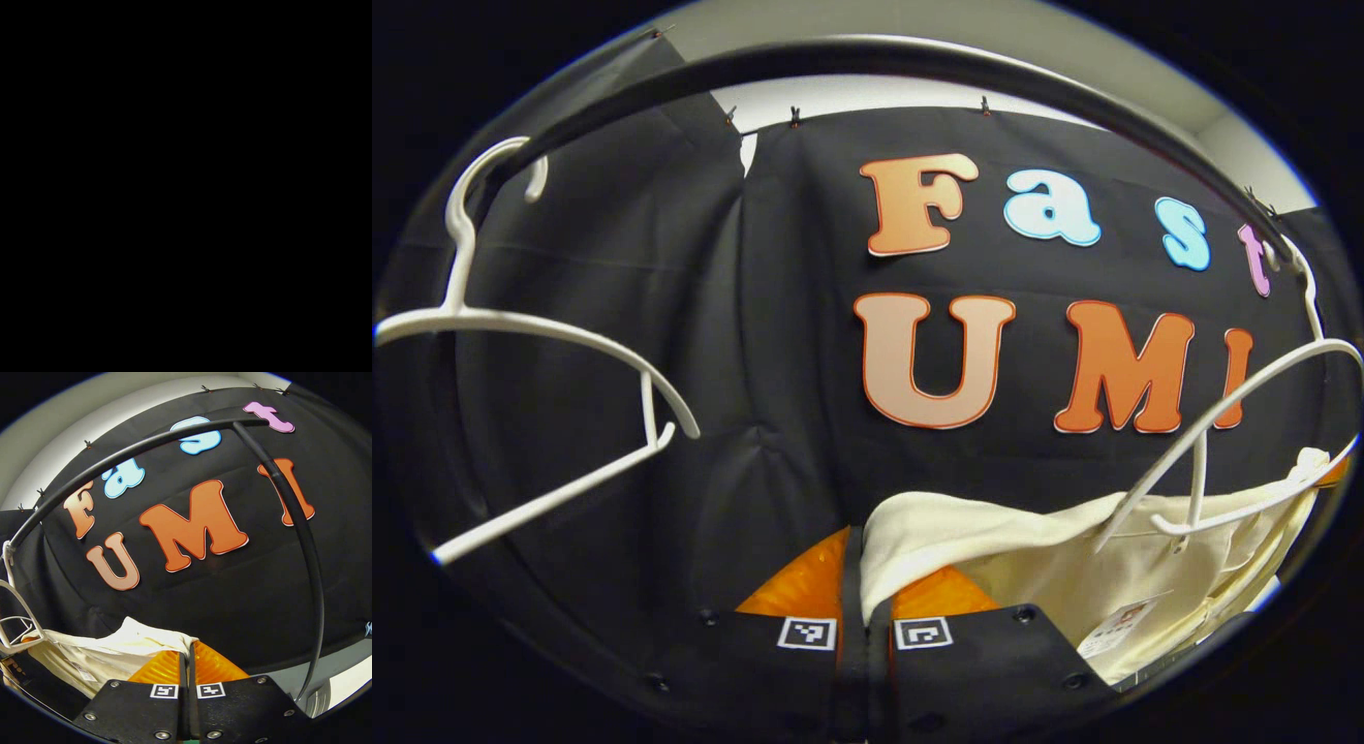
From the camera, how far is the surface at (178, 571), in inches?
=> 29
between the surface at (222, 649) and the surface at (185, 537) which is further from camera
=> surface at (222, 649)
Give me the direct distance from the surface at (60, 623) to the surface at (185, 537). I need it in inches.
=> 37
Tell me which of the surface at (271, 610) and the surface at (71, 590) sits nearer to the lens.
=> surface at (271, 610)
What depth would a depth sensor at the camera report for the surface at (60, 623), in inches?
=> 28
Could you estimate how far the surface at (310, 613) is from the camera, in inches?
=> 25
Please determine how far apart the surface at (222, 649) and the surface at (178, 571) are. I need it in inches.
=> 24
